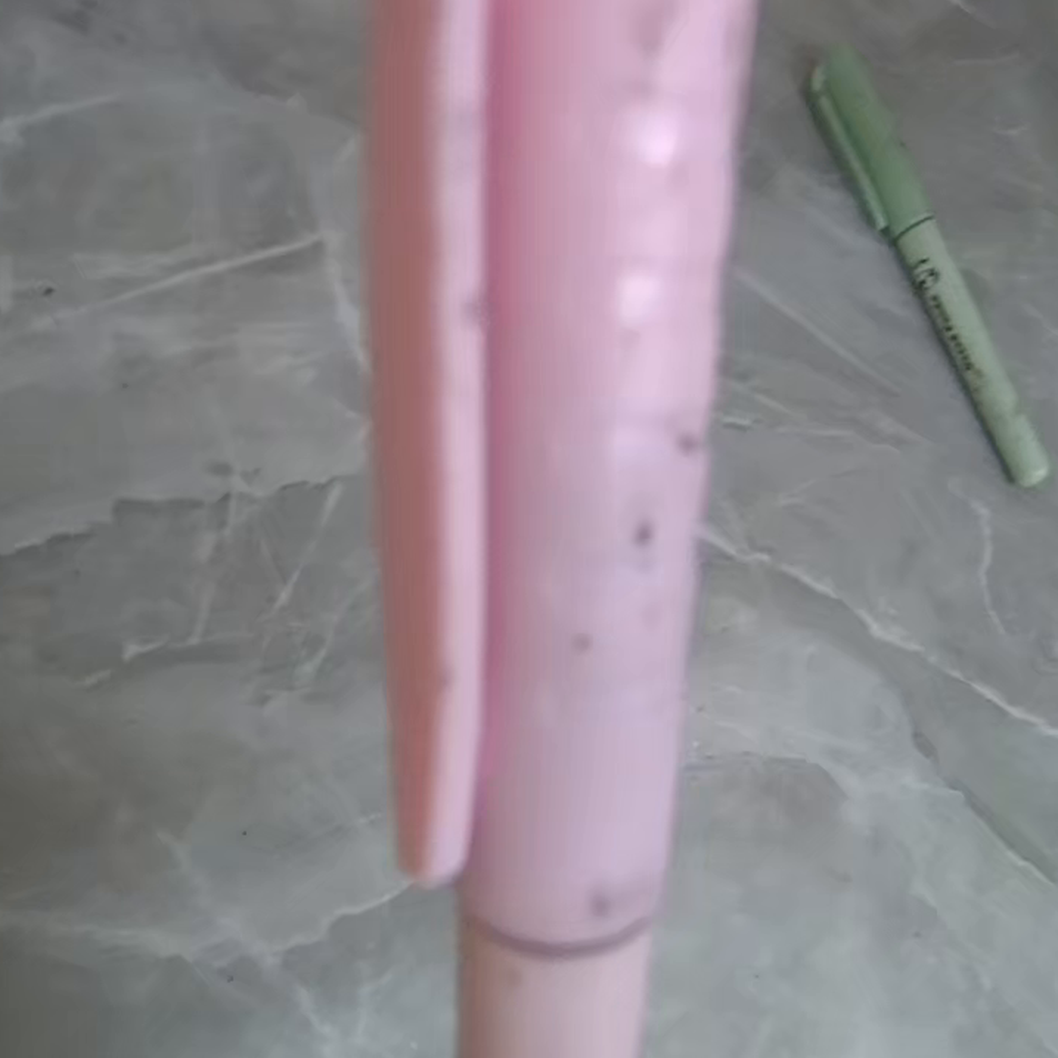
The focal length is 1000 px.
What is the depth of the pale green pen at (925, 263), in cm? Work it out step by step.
Actual size: about 13.8 cm
Edge pixels: (823, 58), (1037, 486)
Size in pixels = sqrt((1037 - 823)^2 + (486 - 58)^2) = 479 px
Distance from the camera = focal length * actual size / size in pixels = 1000 * 13.8 / 479 = 28.8 cm
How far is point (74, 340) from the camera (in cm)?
18.8
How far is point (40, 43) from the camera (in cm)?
20.1
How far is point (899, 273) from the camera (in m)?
0.304
